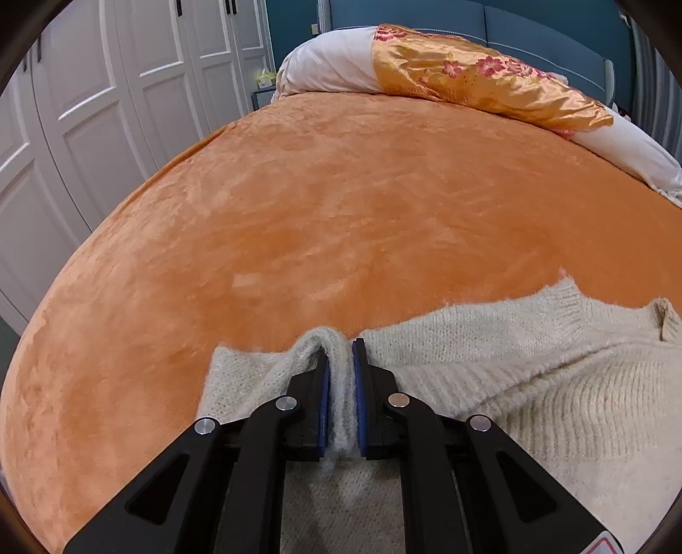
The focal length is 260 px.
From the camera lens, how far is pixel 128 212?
0.790ft

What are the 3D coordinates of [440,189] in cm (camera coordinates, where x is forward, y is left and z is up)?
(21.8, -8.9, 8.9)

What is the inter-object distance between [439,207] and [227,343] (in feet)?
0.599

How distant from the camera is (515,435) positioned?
8.3 centimetres

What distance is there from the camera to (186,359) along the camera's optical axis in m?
0.120

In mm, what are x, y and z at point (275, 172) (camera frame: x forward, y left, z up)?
(255, 71, 121)

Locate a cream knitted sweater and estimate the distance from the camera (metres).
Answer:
(533, 384), 0.093 metres

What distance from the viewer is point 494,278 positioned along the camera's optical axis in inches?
5.79

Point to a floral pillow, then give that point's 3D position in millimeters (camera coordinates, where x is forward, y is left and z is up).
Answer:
(468, 77), at (478, -336, 560)

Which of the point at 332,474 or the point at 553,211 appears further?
the point at 553,211

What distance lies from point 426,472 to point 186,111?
4.584 feet

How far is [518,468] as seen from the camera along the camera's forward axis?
4.5 centimetres

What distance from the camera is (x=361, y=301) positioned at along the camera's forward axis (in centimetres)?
14.2

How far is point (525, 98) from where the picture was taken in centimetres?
43.5

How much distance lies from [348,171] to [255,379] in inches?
8.40

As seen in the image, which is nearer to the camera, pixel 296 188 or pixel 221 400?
pixel 221 400

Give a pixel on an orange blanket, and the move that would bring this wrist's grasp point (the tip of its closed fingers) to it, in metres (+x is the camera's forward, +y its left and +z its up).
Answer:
[341,204], offset (0.074, 0.001, 0.100)

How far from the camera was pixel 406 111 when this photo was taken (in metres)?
0.445

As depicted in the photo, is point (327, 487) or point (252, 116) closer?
point (327, 487)

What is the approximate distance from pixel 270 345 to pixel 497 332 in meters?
0.113
